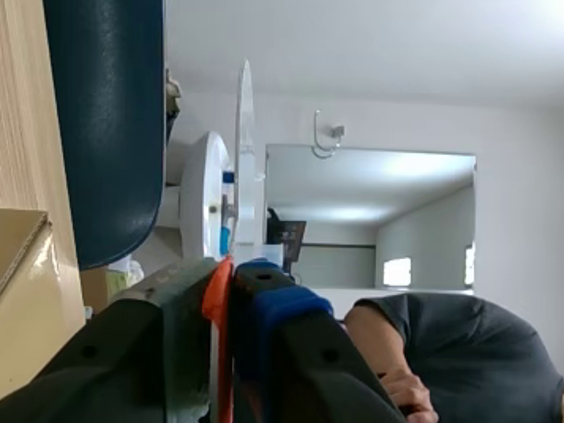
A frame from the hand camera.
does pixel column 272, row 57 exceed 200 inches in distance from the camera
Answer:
No
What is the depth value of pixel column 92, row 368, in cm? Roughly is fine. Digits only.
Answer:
8
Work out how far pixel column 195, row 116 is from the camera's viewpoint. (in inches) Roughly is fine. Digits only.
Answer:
107
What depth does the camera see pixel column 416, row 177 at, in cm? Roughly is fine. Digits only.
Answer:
284
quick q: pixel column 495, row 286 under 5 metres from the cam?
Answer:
Yes
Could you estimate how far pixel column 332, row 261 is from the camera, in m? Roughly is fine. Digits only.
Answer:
3.13
